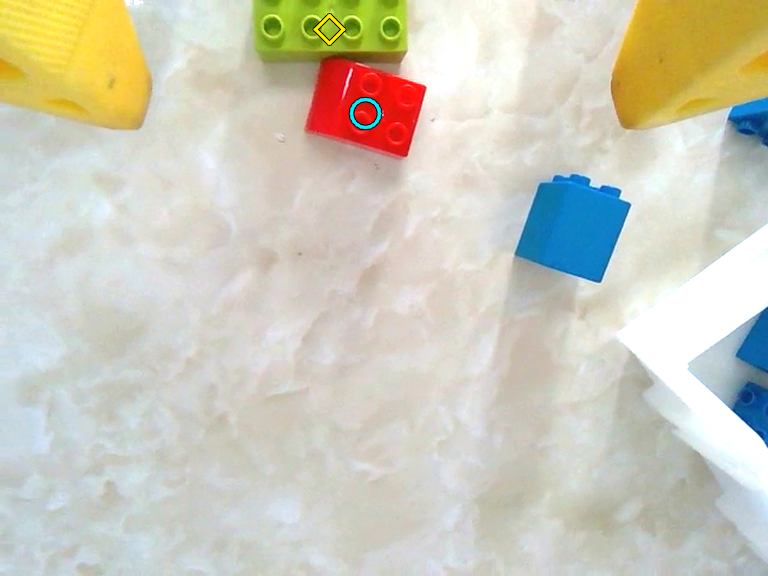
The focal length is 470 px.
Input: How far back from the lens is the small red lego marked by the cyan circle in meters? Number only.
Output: 0.198
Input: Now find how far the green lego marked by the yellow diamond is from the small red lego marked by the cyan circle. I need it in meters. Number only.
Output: 0.037
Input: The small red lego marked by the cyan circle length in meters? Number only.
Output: 0.047
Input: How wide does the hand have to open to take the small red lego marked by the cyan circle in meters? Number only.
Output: 0.032
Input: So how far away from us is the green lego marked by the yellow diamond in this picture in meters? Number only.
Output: 0.193
